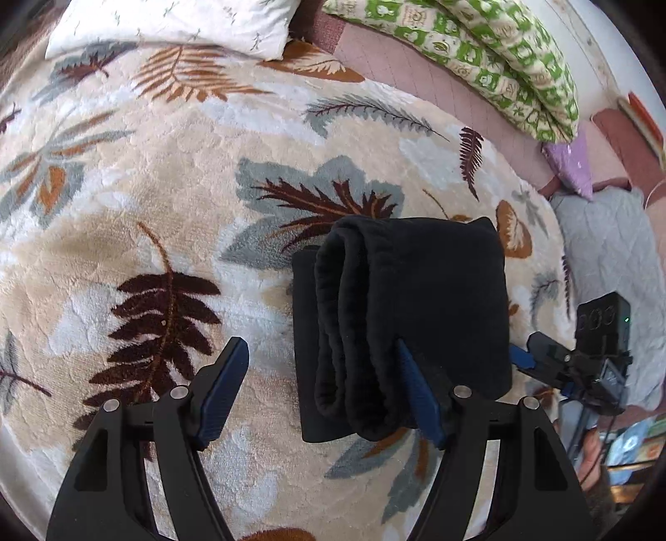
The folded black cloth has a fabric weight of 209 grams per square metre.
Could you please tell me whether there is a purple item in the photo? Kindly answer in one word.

Yes

What distance is the leaf-patterned blanket at column 166, row 199 from the camera at? Roughly is fine.

14 centimetres.

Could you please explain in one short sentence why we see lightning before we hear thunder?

Light travels much faster than sound.

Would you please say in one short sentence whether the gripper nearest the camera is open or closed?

The gripper is open.

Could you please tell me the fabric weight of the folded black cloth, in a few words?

209 grams per square metre

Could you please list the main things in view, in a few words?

Folded black cloth, bedding, pillow, grippers

